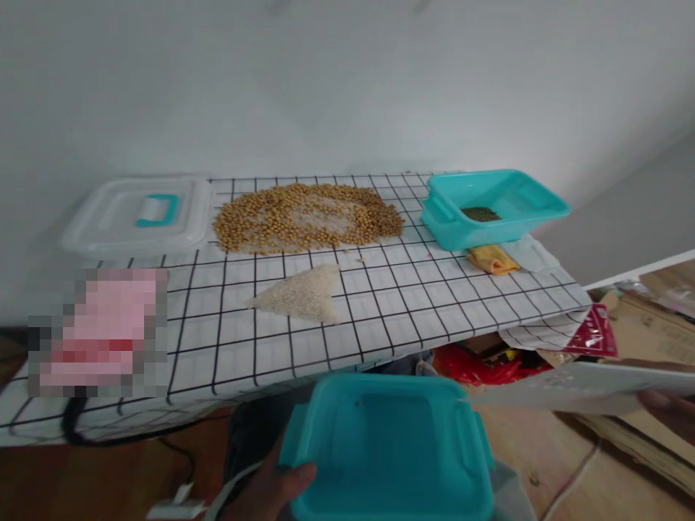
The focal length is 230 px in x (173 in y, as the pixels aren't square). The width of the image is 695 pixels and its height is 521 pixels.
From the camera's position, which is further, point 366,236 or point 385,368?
point 385,368

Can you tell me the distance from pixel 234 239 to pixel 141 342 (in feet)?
0.623

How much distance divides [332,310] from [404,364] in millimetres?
269

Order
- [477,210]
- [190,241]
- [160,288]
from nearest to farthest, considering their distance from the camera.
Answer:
[160,288]
[190,241]
[477,210]

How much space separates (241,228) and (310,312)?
201 millimetres

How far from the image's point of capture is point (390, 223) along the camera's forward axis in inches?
15.33

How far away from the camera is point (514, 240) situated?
1.223 feet

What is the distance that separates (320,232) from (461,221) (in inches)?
8.17

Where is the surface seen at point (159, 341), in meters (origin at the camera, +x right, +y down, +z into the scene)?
(-0.217, 0.127, 0.297)

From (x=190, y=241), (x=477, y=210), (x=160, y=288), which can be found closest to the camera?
(x=160, y=288)

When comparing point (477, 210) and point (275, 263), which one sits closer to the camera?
point (275, 263)

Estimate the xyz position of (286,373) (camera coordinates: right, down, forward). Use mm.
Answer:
(-63, 161, 253)

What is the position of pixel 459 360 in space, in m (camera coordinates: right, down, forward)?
(0.431, 0.515, 0.833)

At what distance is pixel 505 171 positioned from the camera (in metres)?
0.365

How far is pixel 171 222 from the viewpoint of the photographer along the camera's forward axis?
1.178ft

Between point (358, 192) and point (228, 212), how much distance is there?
22.9 cm

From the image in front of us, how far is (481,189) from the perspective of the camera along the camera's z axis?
403mm

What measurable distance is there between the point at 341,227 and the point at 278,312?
0.621ft

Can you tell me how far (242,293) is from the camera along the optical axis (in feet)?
1.023

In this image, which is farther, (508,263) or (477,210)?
(477,210)

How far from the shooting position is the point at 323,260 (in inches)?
13.72

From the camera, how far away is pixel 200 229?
0.357m

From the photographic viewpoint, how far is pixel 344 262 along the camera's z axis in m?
0.345
